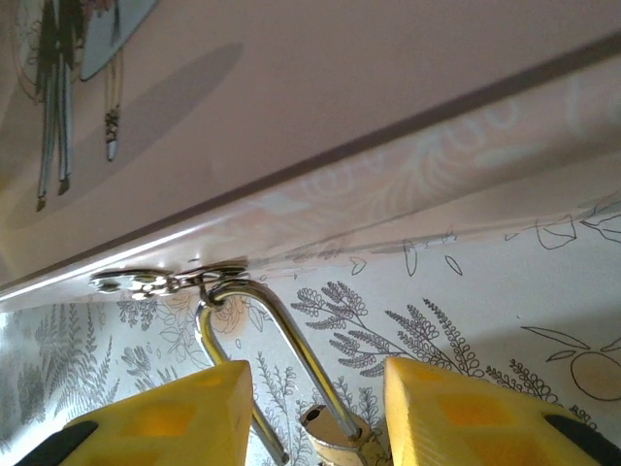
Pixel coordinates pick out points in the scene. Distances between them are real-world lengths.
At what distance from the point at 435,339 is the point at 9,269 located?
123 mm

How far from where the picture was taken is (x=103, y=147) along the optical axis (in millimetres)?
73

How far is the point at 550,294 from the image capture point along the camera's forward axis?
9.7cm

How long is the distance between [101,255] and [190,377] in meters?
0.032

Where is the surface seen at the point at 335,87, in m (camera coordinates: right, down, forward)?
(0.002, -0.015, 0.038)

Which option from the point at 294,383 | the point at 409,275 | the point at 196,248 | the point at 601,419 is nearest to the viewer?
the point at 196,248

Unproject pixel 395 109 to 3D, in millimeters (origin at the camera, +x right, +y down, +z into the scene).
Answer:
(7, -11, 34)

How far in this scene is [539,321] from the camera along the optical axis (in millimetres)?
98

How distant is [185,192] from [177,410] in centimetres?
4.3

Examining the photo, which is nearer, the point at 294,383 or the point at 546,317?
the point at 546,317

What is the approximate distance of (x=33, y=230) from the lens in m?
0.093

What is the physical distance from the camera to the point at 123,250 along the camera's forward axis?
0.064 m

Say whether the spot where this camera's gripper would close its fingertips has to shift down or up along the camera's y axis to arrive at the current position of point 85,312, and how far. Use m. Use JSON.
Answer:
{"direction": "down", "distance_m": 0.021}

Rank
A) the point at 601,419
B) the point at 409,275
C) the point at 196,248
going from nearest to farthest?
the point at 196,248 < the point at 601,419 < the point at 409,275

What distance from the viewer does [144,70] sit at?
6.5 centimetres

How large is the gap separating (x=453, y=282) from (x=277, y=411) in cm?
8.7

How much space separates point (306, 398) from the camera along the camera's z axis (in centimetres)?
14.2

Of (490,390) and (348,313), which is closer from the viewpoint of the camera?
(490,390)

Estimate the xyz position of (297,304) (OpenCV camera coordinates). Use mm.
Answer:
(-6, 28, 149)

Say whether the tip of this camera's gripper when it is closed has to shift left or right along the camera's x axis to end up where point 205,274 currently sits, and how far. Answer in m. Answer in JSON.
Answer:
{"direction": "left", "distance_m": 0.025}

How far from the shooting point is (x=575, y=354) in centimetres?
9.3

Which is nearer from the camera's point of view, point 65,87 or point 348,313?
point 65,87

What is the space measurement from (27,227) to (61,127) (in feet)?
0.093

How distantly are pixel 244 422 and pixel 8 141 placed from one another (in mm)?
111

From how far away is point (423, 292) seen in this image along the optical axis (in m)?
0.118

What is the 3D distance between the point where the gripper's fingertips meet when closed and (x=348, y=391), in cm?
4.4

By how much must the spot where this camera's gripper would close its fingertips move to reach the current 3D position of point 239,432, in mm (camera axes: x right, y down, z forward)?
(-17, 7, -14)
